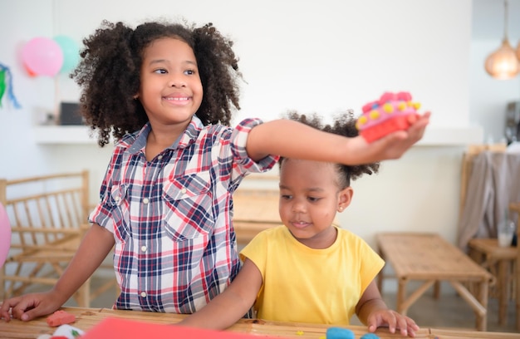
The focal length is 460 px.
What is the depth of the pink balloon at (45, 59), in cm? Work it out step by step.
Endpoints: (21, 57), (63, 57)
Real span ~ 30.5 cm
Span in pixels = 63 - 21 = 42 px
Depth = focal length * real span / span in pixels = 460 * 30.5 / 42 = 334.0 cm
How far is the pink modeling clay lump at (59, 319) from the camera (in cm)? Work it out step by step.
Endpoints: (46, 322), (75, 315)
Real span ~ 5.3 cm
Span in pixels = sqrt((75 - 46)**2 + (322 - 315)**2) = 30 px
Depth = focal length * real span / span in pixels = 460 * 5.3 / 30 = 81.3 cm
